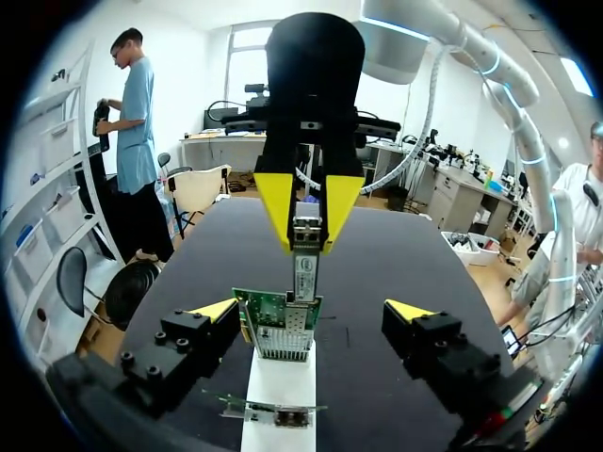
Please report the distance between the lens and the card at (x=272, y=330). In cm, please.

approx. 15.6 centimetres

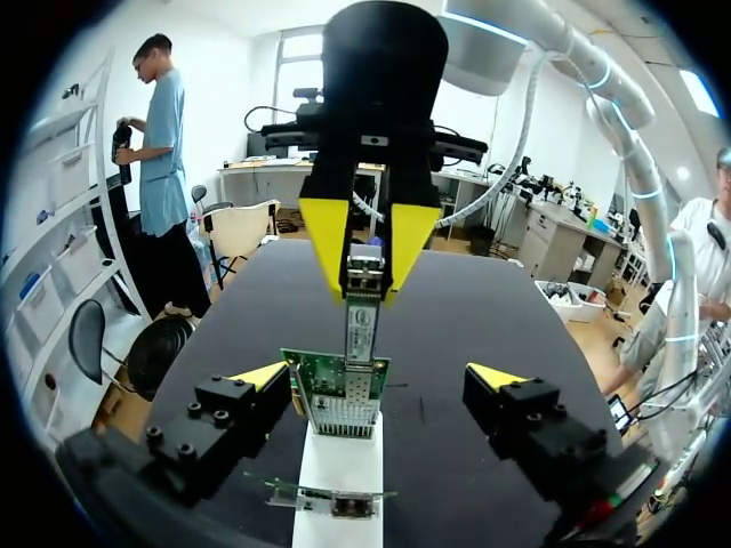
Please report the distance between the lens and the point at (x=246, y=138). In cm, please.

approx. 238.9 centimetres

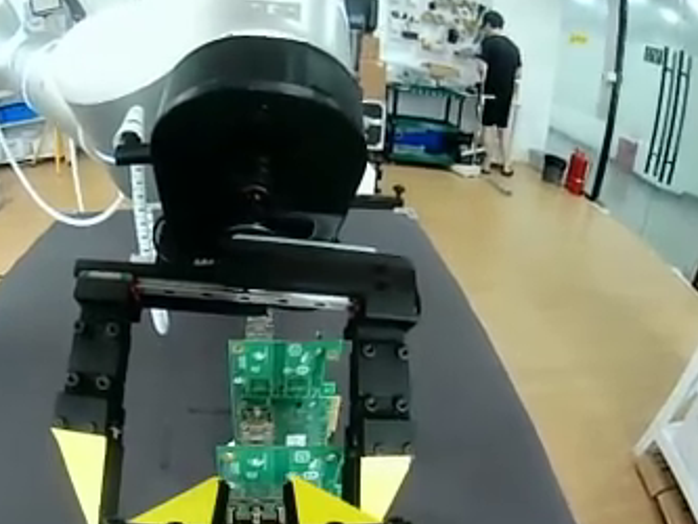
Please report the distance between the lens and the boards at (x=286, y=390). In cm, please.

approx. 25.7 centimetres

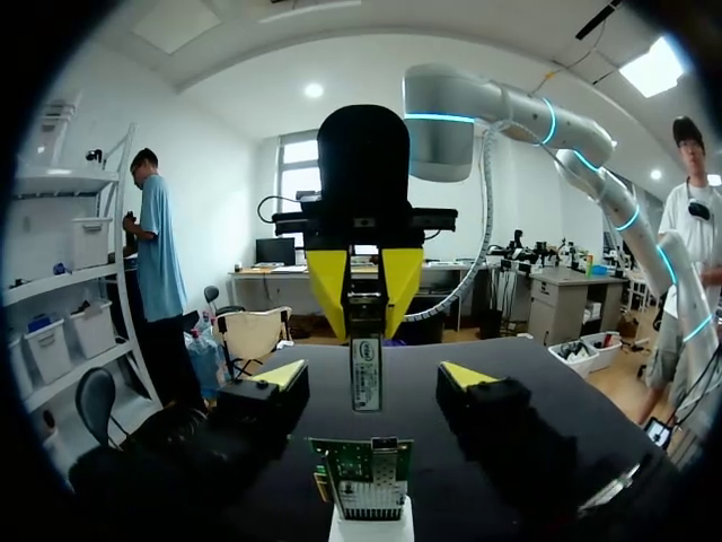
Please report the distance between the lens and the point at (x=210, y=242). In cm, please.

approx. 211.8 centimetres

